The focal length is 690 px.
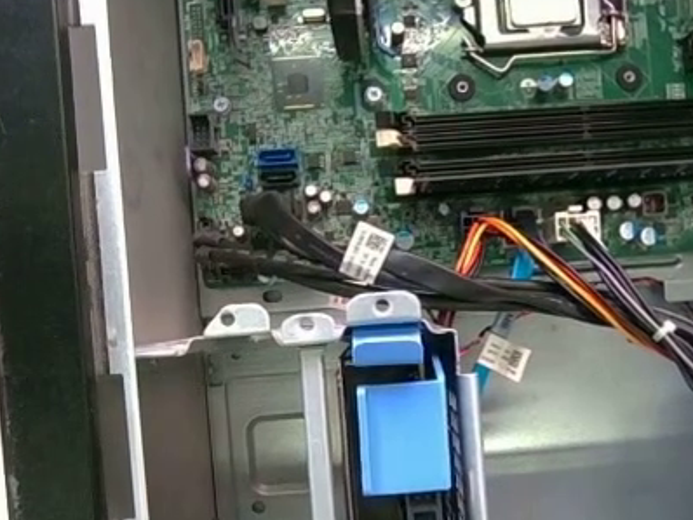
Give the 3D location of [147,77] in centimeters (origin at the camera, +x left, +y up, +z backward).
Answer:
(7.1, 6.5, -25.8)

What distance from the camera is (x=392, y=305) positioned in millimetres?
158

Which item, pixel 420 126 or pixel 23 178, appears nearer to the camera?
pixel 23 178

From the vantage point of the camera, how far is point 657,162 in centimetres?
26.9

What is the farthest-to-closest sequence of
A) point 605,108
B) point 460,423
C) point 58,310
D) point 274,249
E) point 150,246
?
1. point 605,108
2. point 274,249
3. point 150,246
4. point 460,423
5. point 58,310

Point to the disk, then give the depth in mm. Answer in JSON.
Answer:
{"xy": [404, 430], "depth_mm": 158}

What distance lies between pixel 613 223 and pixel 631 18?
0.301 ft

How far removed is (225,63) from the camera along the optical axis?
31.0 centimetres

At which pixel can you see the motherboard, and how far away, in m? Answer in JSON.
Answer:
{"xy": [542, 119], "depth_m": 0.295}

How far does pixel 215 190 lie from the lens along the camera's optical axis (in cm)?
30.2

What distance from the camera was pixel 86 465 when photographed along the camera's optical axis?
0.144m

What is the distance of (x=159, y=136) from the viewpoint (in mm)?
264

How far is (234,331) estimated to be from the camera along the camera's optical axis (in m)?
0.160

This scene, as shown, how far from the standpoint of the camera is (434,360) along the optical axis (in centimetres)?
16.7

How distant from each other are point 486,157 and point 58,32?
0.188m

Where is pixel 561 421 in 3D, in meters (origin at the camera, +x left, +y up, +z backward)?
(-0.100, -0.075, -0.308)

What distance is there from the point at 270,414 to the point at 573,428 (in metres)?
0.140

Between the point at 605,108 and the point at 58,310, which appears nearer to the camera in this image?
the point at 58,310
